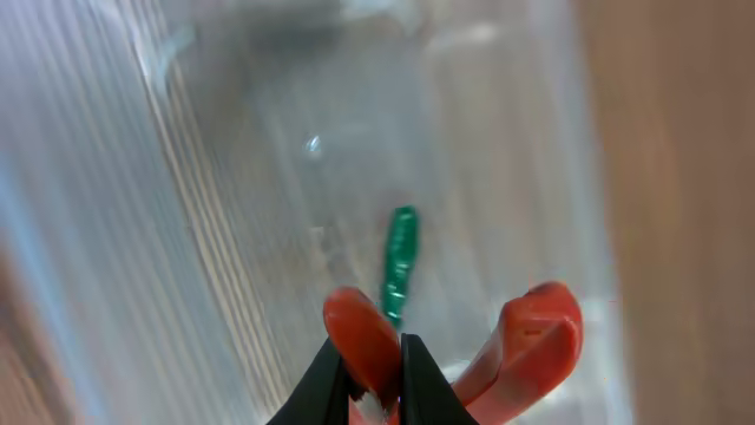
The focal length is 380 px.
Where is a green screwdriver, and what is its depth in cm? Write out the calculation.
Location: (401, 260)
Edges: (384, 265), (413, 268)
Size in the image = √((413 - 384)² + (268 - 265)²) = 29 px
Actual size ≈ 1.8 cm
Depth = focal length × actual size / size in the image = 380 × 1.8 / 29 = 23.6 cm
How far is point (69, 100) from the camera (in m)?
0.21
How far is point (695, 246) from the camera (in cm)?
25.6
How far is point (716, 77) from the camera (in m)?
0.24
